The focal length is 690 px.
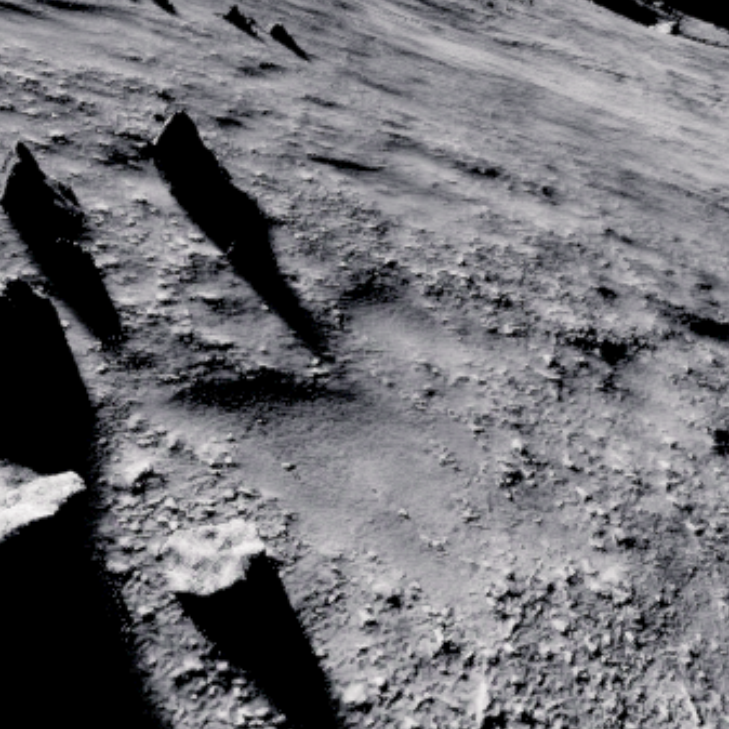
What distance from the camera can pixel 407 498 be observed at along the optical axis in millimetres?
3587

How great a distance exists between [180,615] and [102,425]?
93cm

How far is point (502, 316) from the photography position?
5757 millimetres

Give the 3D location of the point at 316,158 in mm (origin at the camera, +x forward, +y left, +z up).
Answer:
(6829, 500, 2109)

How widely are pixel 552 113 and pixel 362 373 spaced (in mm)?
12406

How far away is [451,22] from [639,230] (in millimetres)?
17198

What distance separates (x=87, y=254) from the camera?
12.1ft

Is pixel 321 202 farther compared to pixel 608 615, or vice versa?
pixel 321 202

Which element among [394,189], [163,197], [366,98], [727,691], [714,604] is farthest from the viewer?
[366,98]

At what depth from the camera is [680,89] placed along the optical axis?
31541 mm

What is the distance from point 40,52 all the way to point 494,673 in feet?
20.4

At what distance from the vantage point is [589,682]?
323 cm

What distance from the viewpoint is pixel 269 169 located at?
608 cm

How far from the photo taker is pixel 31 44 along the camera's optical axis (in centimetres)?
600

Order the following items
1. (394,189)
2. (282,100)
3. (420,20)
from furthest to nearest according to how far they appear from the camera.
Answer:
(420,20) → (282,100) → (394,189)

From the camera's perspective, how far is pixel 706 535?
456cm

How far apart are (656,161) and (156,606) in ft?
49.3

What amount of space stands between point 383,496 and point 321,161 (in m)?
4.31

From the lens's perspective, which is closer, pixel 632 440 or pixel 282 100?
pixel 632 440

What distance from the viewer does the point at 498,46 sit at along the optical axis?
22.3m

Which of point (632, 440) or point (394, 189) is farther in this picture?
point (394, 189)

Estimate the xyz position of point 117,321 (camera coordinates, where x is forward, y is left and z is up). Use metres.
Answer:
(3.58, 1.33, 0.24)

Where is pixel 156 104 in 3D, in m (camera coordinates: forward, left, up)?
(6.16, 1.98, 2.49)
